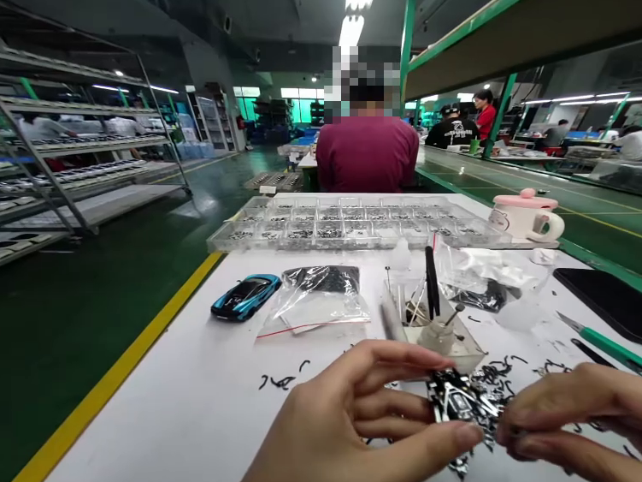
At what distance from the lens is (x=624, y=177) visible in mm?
1003

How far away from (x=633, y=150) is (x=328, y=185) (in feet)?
20.426

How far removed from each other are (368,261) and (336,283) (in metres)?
0.103

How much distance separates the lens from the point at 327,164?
3.810ft

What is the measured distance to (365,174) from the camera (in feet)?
3.561

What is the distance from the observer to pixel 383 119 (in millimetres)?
1096

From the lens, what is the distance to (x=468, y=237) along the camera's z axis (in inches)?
18.54

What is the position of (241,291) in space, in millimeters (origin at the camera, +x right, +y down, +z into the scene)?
(-94, 80, 331)

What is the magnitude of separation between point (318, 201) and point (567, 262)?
536 millimetres

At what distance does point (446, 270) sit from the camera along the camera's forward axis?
330 millimetres

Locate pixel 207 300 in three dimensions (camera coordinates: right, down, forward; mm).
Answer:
(-138, 98, 347)

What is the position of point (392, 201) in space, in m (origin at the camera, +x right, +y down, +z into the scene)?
(0.187, -0.136, 0.700)

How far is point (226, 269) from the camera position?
16.65 inches

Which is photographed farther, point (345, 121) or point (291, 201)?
point (345, 121)

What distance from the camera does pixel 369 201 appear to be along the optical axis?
701 millimetres

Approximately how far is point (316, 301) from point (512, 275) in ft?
0.843

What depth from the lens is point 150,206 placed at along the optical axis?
314.8 cm

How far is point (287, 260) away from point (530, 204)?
1.489 ft

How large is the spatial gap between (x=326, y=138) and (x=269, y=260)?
88.6cm
